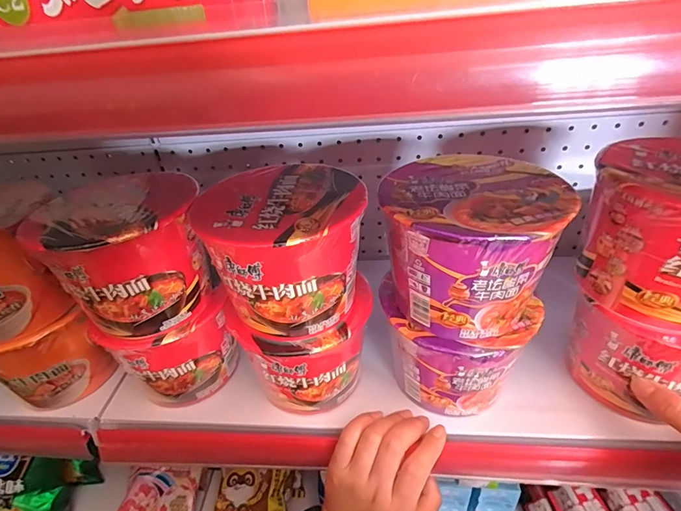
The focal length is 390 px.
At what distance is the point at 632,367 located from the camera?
0.325 meters

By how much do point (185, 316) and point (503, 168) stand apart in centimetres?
29.6

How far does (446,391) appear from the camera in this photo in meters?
0.339

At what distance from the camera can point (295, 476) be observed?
2.024ft

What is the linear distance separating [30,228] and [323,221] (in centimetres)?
24.5

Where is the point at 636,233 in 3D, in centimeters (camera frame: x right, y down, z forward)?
(20.3, -1.5, 27.5)

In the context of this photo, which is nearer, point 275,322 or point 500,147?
point 275,322

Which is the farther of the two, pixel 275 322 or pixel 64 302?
pixel 64 302

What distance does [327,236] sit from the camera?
255 millimetres

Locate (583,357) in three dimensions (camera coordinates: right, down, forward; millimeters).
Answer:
(221, 93, 362)

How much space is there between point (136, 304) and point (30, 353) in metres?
0.139

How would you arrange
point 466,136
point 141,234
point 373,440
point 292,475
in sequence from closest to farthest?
point 141,234 < point 373,440 < point 466,136 < point 292,475

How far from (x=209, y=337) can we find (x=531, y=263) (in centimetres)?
27.9

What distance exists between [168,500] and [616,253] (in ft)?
2.223

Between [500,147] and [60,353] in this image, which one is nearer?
[60,353]

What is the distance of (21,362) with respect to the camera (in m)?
0.340

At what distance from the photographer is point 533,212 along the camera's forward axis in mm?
260

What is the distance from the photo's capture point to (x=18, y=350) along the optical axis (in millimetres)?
331

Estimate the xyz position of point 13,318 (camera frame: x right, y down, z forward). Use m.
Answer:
(-0.283, 0.054, 0.322)

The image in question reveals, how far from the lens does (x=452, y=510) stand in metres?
0.540

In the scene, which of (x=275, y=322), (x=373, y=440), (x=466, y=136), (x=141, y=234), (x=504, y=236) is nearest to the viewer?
(x=504, y=236)

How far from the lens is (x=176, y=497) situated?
1.946ft

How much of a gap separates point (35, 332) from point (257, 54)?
1.104 ft
